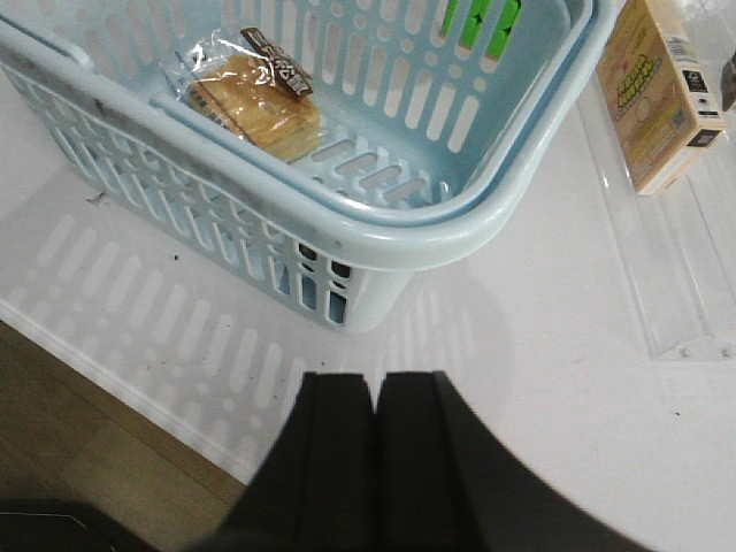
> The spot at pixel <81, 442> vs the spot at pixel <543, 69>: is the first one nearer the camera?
no
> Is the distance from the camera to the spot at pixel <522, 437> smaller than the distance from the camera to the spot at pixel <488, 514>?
no
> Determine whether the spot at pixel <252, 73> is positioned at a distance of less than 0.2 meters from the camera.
no
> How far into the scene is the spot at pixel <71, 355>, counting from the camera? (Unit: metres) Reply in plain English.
Along the camera's viewing axis, the spot at pixel <71, 355> is 0.358 meters out.
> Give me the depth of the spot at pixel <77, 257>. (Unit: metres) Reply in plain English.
Judging by eye, the spot at pixel <77, 257> is 0.388 meters from the camera.
